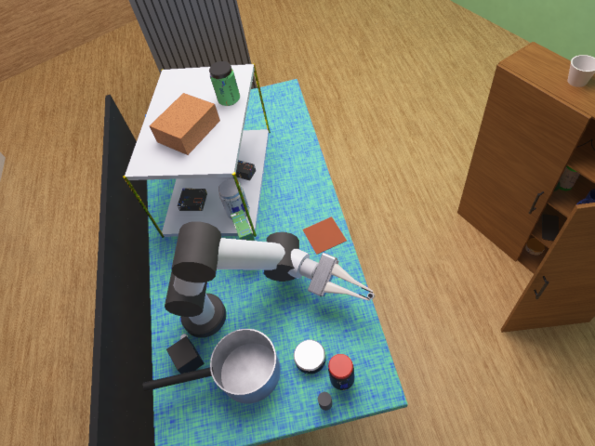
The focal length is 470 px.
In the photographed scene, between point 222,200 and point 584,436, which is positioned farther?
point 584,436

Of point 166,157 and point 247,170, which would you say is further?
point 247,170

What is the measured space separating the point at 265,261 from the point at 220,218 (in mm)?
398

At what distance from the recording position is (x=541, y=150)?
1.818 meters

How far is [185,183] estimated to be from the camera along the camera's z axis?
1.675 m

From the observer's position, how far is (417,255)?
2432 millimetres

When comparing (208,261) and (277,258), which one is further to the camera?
(277,258)

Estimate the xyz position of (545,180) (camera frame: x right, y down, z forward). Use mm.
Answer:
(992, -169, 1884)

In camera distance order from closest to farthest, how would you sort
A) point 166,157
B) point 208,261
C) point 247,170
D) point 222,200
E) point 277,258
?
1. point 208,261
2. point 277,258
3. point 166,157
4. point 222,200
5. point 247,170

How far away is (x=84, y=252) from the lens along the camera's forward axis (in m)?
2.697

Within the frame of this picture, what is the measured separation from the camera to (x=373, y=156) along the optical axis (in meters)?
2.855

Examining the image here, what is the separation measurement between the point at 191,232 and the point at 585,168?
149.2cm

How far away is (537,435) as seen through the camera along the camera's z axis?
74.67 inches

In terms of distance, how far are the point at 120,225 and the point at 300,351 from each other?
0.781 m

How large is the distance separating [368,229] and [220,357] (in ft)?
4.792

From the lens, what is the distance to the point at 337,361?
1155 mm

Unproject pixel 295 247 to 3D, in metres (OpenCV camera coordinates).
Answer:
(-0.007, 0.069, 1.319)

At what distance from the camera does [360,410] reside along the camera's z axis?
1185 mm

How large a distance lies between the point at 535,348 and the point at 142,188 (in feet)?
6.084

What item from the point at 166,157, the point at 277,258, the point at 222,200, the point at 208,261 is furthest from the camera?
the point at 222,200

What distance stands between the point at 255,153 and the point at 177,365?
0.806 metres

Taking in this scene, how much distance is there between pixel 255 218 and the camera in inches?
60.94

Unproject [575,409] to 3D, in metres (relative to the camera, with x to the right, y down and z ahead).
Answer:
(1.144, 0.766, 1.934)
